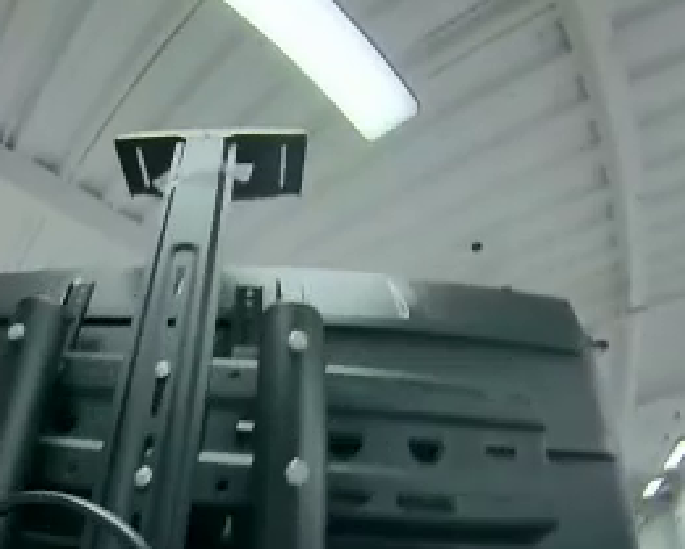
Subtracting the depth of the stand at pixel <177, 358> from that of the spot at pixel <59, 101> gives 106 cm.
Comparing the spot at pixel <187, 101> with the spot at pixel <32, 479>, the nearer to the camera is the spot at pixel <32, 479>.
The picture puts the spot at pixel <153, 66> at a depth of 136 cm.
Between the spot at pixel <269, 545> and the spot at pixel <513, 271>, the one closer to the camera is the spot at pixel <269, 545>.
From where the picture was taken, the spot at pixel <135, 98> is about 142 cm away.
